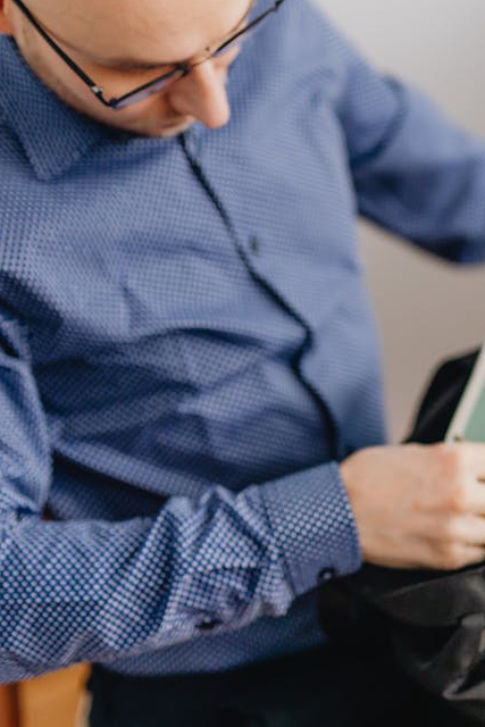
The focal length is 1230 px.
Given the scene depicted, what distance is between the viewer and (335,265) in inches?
41.8

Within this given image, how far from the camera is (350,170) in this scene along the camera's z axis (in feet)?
3.83

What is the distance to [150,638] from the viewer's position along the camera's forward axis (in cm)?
85

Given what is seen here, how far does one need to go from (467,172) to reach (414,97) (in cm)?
9

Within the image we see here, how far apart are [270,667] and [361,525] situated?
0.78 feet

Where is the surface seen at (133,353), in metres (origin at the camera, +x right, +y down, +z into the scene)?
(-0.08, -0.01, 0.94)

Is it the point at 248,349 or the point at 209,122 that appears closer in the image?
the point at 209,122

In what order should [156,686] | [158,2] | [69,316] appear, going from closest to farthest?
1. [158,2]
2. [69,316]
3. [156,686]

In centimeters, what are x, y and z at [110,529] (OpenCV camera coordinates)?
(-9, 12, 88)

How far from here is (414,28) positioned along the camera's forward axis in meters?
1.33

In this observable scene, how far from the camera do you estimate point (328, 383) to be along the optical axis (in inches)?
40.4

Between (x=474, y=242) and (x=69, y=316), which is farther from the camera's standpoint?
(x=474, y=242)

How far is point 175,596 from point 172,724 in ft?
0.77

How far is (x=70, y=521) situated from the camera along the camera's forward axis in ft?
2.95

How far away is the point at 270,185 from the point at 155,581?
0.34 metres

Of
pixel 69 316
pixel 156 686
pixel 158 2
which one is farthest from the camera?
pixel 156 686

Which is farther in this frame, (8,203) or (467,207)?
(467,207)

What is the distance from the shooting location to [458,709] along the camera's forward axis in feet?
2.93

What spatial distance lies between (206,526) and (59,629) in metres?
0.12

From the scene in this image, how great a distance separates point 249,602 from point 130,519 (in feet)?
0.43

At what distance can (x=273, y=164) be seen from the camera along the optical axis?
100 cm

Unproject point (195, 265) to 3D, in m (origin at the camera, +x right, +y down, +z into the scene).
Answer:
(-0.04, -0.08, 0.95)

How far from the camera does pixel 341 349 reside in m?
1.06
